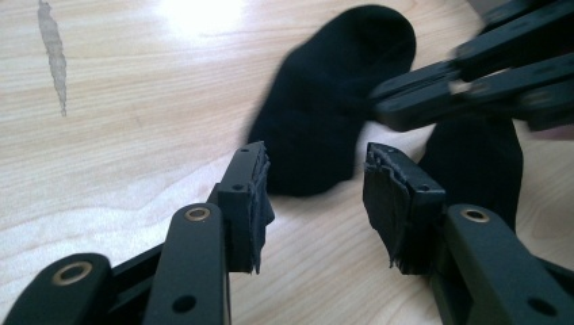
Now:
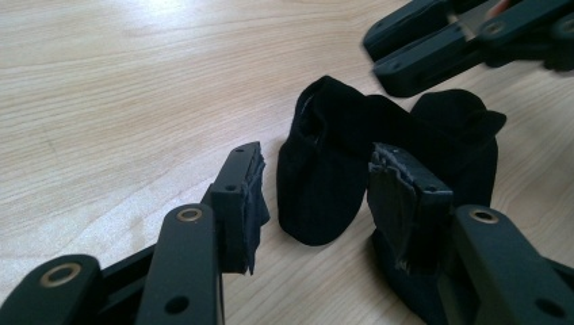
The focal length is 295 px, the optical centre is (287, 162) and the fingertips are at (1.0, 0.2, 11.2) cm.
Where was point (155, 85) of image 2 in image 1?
[221, 78]
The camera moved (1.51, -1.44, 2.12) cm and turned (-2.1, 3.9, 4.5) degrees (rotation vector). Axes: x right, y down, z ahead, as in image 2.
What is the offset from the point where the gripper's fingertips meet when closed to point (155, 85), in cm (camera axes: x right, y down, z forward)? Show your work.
Match in image 1: (221, 78)
Lens distortion: small
With the camera's turn undone = (221, 78) rotated by (2.1, -3.9, -4.5) degrees = (192, 71)
Shift in x = 192 - 155 = 37 px
Pixels from centre = 192 - 287 = -95 px
Depth = (focal length × move right - pixels from centre × move ahead) / shift = (295 × 1.51 - (-95) × 2.12) / 37 = (445.45 - (-201.4)) / 37 = 646.85 / 37 = 17.5 cm
Right of the camera = (x - centre x) × depth / focal length = (155 - 287) × 17.5 / 295 = -7.8 cm
Down from the camera = (y - centre y) × depth / focal length = (85 - 162) × 17.5 / 295 = -4.6 cm
From the fingertips = (right, down, depth) - fingertips = (-7.8, -4.6, 17.5) - (1.0, 0.2, 11.2) = (-8.8, -4.8, 6.3) cm
Between the fingers? no
